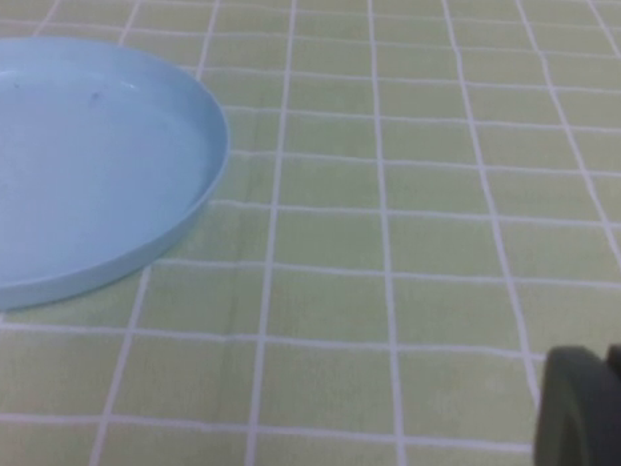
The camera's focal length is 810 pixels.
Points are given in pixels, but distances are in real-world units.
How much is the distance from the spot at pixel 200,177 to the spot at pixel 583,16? Roughly 30.4 centimetres.
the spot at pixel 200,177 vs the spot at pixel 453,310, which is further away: The spot at pixel 200,177.
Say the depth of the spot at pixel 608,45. Roughly 50.9 centimetres.
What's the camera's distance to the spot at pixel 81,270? Roughly 30.6 centimetres.
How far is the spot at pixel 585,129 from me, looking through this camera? Roughly 43.3 centimetres.
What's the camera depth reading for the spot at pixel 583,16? Roughly 54.0 centimetres.
